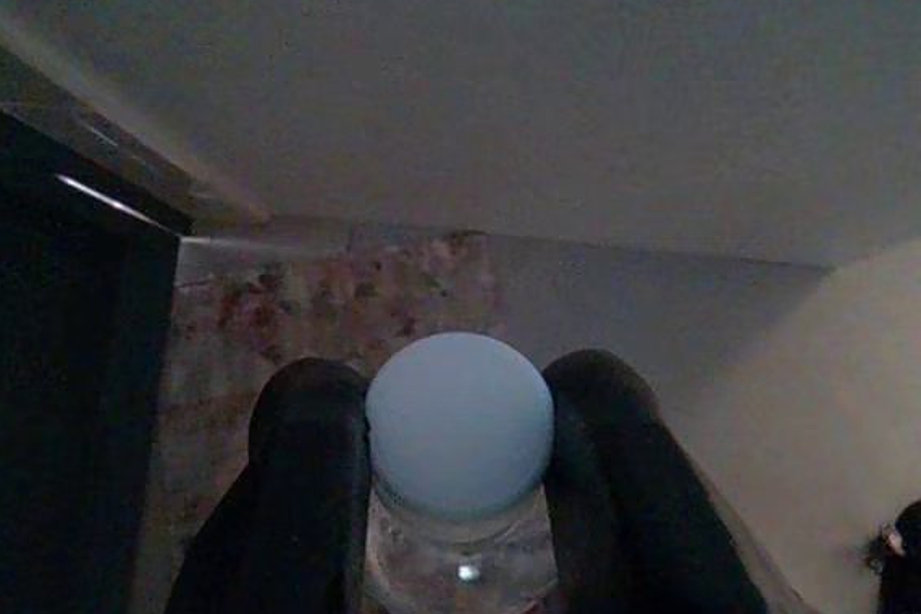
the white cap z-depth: 88 millimeters
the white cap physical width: 25 millimeters
